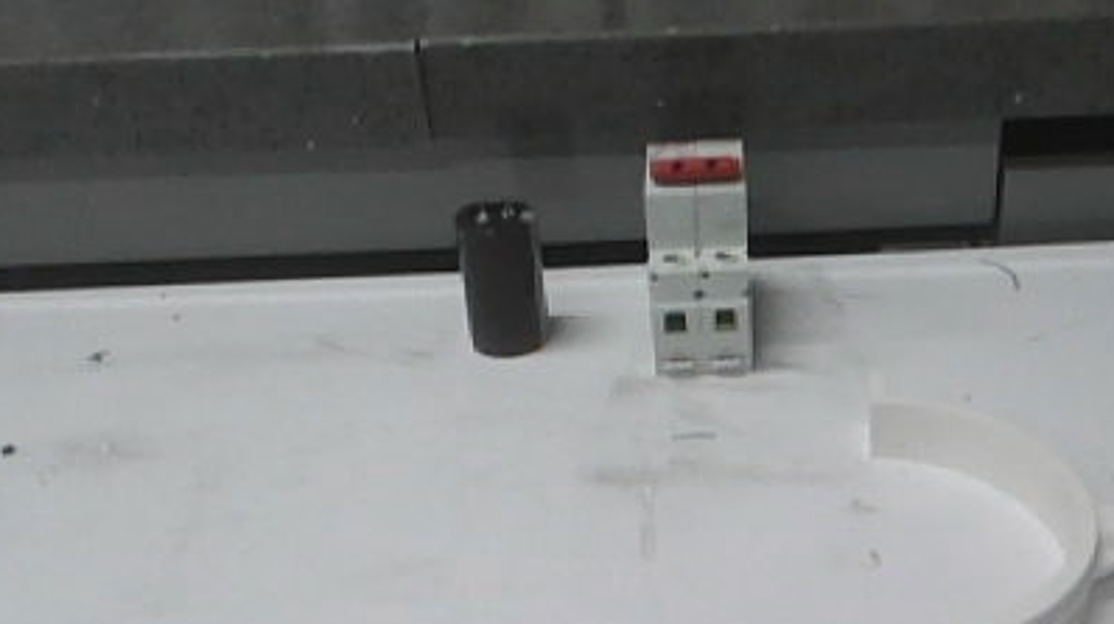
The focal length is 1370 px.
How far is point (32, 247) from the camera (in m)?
0.57
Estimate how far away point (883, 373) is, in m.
0.49
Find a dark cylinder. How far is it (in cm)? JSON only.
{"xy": [496, 230], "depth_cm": 48.5}
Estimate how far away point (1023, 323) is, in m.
0.52
